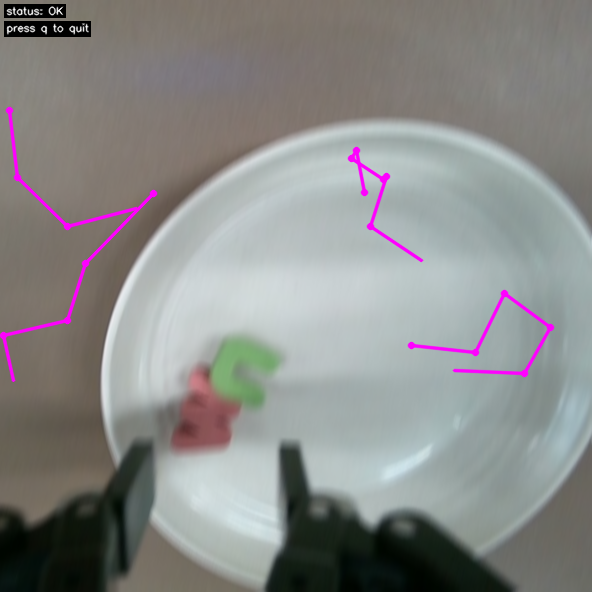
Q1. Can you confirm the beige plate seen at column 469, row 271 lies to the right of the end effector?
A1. yes

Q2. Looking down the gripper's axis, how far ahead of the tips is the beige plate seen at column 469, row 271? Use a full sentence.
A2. Along where the gripper points, the separation between its tips and the beige plate seen at column 469, row 271 is 31 millimetres.

